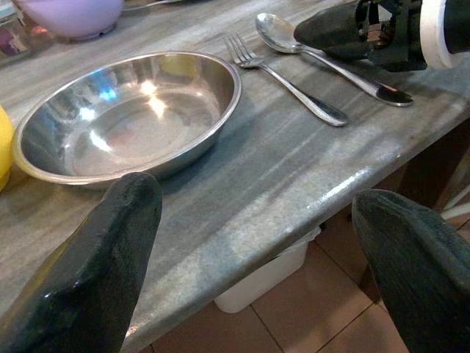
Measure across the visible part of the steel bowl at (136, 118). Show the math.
Real span ≈ 15.0 cm
Edge pixels: (14, 138), (238, 103)
Span in the image = √((238 - 14)² + (138 - 103)²) = 227 px
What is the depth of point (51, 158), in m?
0.198
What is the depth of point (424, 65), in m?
0.200
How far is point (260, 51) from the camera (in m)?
0.304
